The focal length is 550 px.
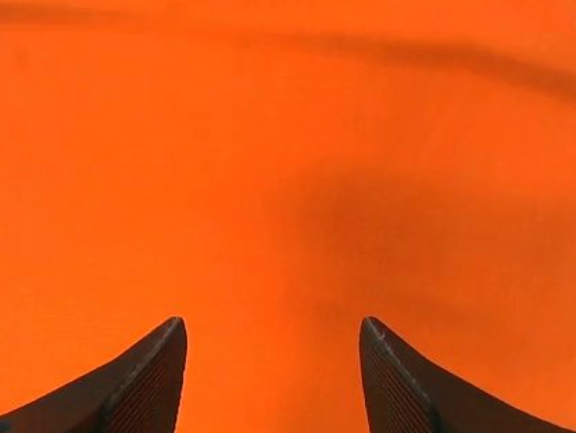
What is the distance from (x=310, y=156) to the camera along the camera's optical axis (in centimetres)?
24.3

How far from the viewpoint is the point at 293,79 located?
9.56 inches

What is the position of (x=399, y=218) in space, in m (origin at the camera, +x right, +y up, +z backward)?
(0.047, -0.001, -0.233)

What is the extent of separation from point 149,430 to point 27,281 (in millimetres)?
215

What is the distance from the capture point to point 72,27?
273mm

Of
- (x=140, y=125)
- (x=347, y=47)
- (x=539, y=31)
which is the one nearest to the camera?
(x=539, y=31)

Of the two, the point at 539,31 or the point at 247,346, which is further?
the point at 247,346

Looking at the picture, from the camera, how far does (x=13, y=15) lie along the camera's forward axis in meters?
0.282

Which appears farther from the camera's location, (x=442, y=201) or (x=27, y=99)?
(x=27, y=99)

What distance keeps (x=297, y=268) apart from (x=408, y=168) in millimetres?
65

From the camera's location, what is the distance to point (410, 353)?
0.113 meters

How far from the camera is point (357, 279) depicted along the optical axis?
23.9 cm

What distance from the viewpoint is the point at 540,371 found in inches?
8.68

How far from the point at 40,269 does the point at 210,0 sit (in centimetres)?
16.2

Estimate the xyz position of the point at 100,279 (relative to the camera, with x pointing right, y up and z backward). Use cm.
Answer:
(-9.6, -3.2, -27.5)

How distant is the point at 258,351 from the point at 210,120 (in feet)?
0.361

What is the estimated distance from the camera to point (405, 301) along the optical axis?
233 millimetres

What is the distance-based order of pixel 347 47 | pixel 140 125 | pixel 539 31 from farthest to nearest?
pixel 140 125 > pixel 347 47 > pixel 539 31

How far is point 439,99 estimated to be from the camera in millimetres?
227

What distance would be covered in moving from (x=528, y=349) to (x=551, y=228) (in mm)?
50

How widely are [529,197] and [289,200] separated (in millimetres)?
99

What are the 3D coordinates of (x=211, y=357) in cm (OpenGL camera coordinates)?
(-3.7, -6.8, -26.0)

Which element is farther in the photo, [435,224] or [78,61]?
[78,61]
